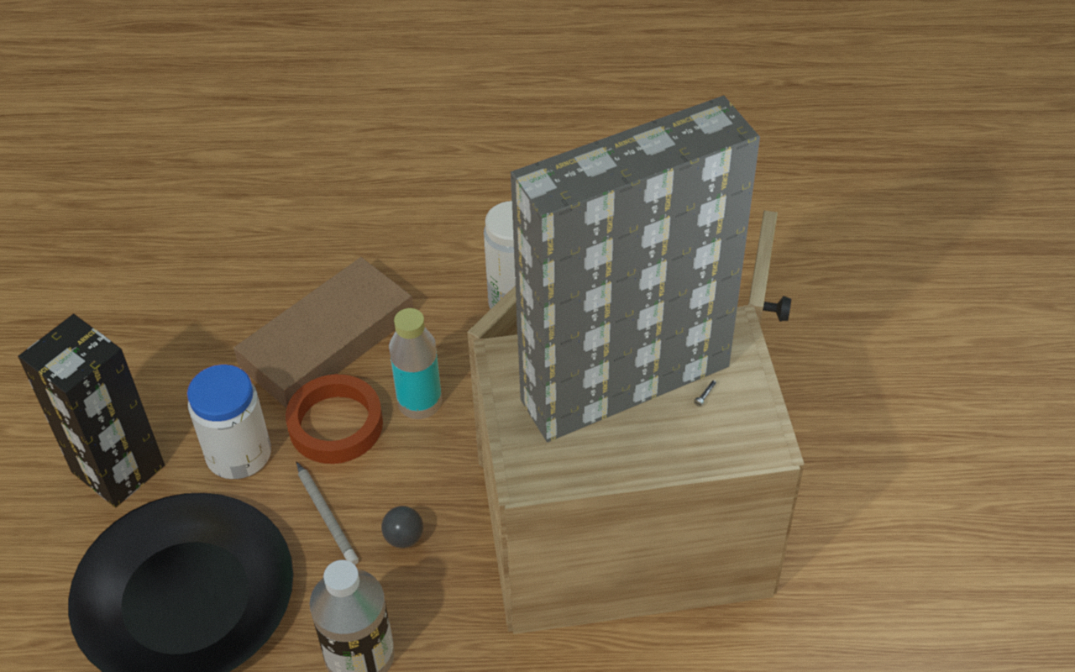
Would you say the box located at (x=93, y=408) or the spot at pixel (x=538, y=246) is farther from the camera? the box located at (x=93, y=408)
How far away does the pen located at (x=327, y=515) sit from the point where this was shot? 1.52 m
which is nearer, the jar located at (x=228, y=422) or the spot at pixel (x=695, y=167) the spot at pixel (x=695, y=167)
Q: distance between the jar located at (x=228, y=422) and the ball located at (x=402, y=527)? 0.20 m
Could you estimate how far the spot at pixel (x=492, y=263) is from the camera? 1.62 m
